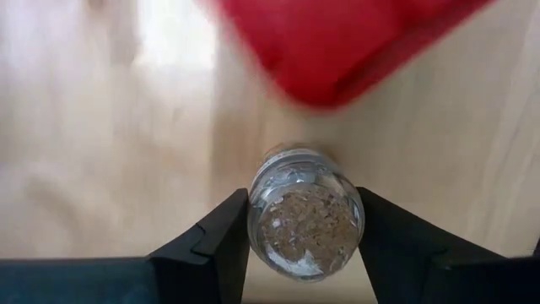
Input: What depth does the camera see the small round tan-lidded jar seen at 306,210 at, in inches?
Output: 3.1 inches
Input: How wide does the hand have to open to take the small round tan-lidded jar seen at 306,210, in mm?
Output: 37 millimeters
